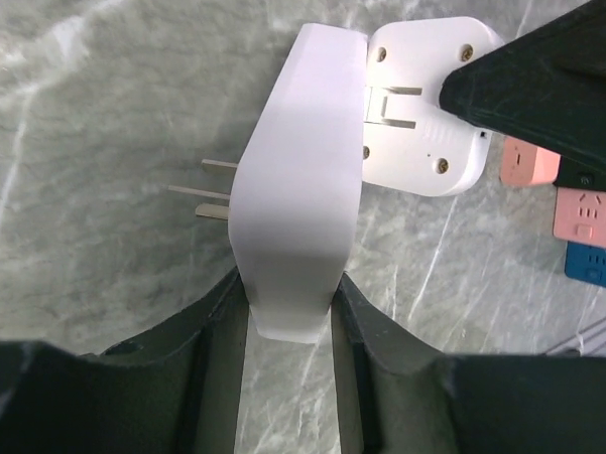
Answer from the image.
**Question:** Need depth of point (x=240, y=93) from the camera.
1: 18.3 cm
2: 9.0 cm
3: 4.4 cm
4: 2.1 cm
**Answer:** 1

**Question:** If I'm looking through this camera, how far away is point (x=176, y=174)?
1: 17.5 cm
2: 11.2 cm
**Answer:** 1

**Question:** Note to self: check how much farther point (x=438, y=35) is from the camera than point (x=509, y=76).
1: 2.3 cm
2: 4.4 cm
**Answer:** 1

**Question:** What's the range from the camera to point (x=262, y=1)?
1: 11.0 cm
2: 6.8 cm
3: 18.0 cm
**Answer:** 3

